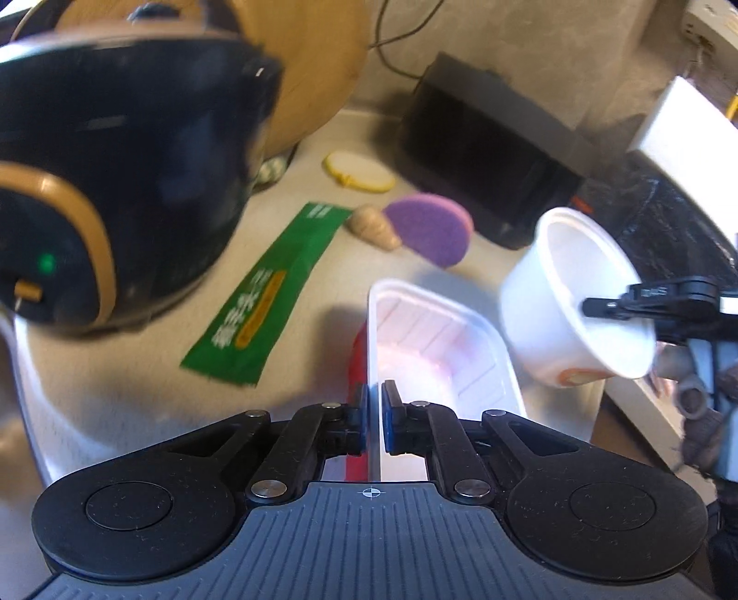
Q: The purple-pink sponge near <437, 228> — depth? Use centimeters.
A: approx. 37.3 cm
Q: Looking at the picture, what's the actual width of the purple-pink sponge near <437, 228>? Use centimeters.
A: approx. 9.7 cm
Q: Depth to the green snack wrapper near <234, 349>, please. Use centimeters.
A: approx. 21.7 cm
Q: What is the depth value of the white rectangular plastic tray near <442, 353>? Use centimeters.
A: approx. 23.5 cm
